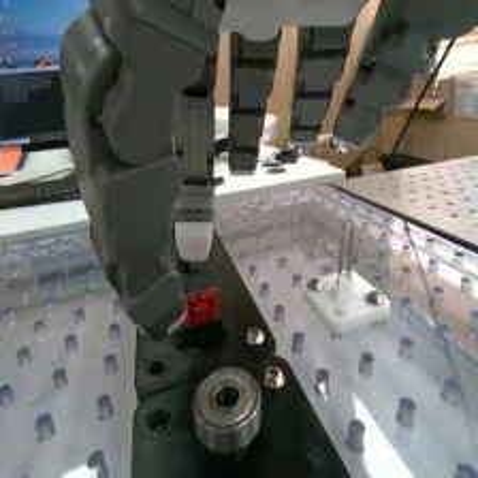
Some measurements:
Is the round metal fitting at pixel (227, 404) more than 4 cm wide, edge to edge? No.
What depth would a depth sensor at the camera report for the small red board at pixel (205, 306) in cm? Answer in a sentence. Judging by eye, the small red board at pixel (205, 306) is 14.5 cm from the camera.
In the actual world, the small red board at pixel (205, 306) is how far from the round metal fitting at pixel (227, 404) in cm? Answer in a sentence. distance from the small red board at pixel (205, 306) to the round metal fitting at pixel (227, 404) is roughly 4.6 cm
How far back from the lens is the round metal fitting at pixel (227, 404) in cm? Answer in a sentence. The round metal fitting at pixel (227, 404) sits 10.6 cm from the camera.
